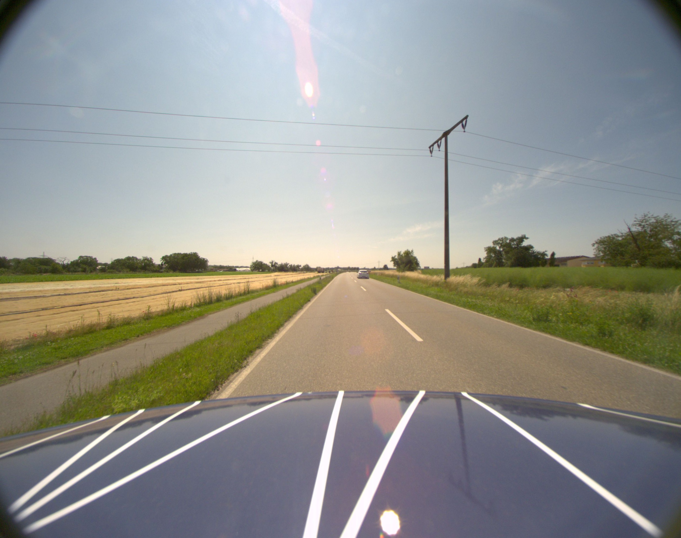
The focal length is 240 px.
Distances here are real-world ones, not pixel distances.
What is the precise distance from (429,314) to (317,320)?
13.1 ft

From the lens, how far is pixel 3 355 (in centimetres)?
559

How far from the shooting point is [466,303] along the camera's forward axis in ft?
34.0

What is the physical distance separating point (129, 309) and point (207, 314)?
670 cm

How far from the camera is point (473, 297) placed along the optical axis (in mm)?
11273

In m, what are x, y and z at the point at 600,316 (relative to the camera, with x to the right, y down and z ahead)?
(7.12, 1.24, 6.59)

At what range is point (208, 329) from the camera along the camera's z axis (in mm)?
8784

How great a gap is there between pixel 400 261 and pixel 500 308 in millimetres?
55984

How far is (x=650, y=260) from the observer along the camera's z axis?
30.8m

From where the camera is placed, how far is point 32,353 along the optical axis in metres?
5.90

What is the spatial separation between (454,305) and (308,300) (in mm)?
6823

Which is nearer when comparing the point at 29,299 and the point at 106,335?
the point at 106,335

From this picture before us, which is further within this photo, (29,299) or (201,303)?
(29,299)

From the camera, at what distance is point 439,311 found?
9564 millimetres

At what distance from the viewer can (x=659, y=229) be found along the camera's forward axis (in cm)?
3454

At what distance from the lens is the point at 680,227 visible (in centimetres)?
3219

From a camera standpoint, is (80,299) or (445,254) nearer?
(445,254)

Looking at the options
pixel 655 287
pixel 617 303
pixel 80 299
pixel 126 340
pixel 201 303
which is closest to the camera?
pixel 126 340

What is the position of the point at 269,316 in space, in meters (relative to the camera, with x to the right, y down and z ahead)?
(-2.54, 1.59, 8.40)

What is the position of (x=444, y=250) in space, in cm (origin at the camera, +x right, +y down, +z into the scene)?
(766, -155, 1780)

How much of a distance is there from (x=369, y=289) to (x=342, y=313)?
10.1m

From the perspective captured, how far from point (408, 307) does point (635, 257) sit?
47.8 meters

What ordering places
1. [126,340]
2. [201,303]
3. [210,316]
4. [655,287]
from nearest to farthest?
[126,340] < [210,316] < [201,303] < [655,287]
